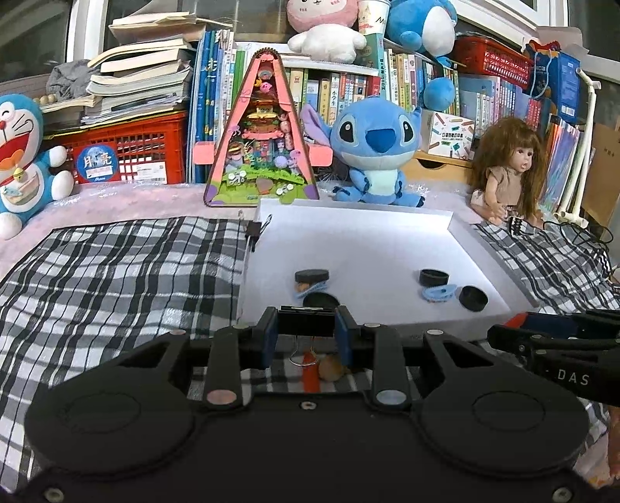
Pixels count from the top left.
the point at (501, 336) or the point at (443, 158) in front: the point at (501, 336)
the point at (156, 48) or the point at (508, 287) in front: the point at (508, 287)
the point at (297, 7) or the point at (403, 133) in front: the point at (403, 133)
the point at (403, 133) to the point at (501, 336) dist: 335 millimetres
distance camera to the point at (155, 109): 394 millimetres
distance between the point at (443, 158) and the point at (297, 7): 466 millimetres
